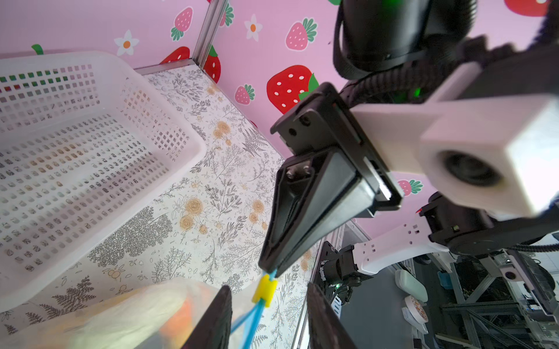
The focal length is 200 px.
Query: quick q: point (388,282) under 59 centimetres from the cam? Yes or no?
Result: no
